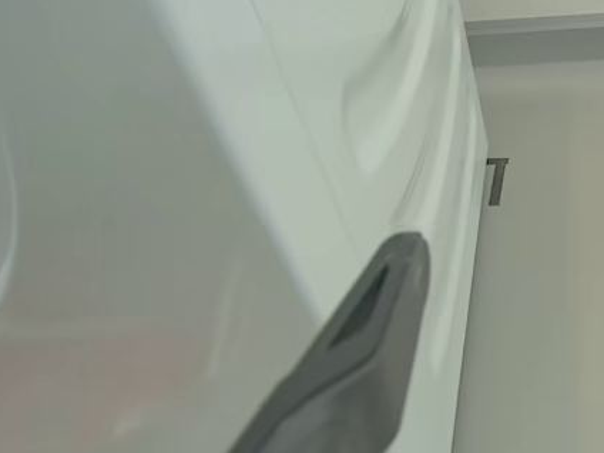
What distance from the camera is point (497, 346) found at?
58.4cm

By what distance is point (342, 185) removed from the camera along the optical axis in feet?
1.14

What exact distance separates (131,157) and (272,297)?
82 millimetres

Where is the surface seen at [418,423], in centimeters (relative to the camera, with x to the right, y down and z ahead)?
(7.1, 12.2, 43.8)

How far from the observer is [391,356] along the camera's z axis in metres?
0.09

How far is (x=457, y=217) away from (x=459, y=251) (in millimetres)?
30

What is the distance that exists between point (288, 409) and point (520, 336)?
544 mm

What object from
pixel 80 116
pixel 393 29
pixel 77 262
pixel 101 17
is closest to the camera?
pixel 101 17

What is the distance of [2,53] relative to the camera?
253mm

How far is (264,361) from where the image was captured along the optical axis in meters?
0.35

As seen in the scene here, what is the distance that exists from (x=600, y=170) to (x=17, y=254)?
56.5 centimetres

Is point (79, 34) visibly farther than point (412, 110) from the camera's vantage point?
No

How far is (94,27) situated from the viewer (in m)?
0.24

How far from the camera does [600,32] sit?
90.2 cm

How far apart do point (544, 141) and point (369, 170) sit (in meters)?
0.45

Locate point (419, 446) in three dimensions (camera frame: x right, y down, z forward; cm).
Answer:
(7.2, 13.8, 44.3)

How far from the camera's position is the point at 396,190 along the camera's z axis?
16.63 inches

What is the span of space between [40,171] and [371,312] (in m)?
0.22

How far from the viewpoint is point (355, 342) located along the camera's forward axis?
3.39 inches

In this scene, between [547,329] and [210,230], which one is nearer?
[210,230]

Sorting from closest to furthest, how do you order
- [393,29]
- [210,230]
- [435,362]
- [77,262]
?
[210,230] → [77,262] → [393,29] → [435,362]

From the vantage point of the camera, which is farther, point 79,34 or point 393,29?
point 393,29

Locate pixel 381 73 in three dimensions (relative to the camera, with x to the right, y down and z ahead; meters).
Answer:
(0.044, -0.087, 0.406)
